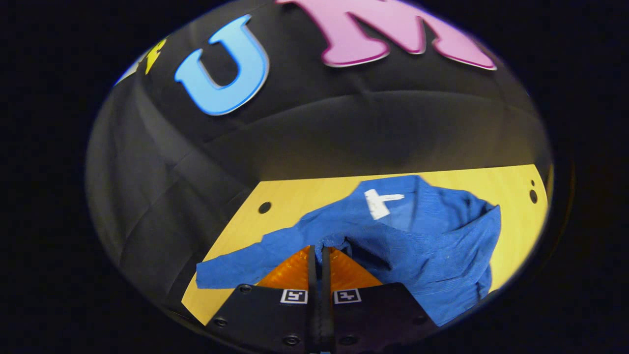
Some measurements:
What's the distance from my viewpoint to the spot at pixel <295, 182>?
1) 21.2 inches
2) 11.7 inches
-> 1
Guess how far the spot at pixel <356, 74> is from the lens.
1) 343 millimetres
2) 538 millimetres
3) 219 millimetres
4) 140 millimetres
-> 3
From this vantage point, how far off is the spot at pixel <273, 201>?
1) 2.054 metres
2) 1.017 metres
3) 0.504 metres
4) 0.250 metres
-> 3
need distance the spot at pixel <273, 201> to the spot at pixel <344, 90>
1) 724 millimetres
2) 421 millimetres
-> 2
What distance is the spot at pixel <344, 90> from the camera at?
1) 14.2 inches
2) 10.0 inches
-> 2
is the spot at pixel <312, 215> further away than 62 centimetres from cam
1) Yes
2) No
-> 2
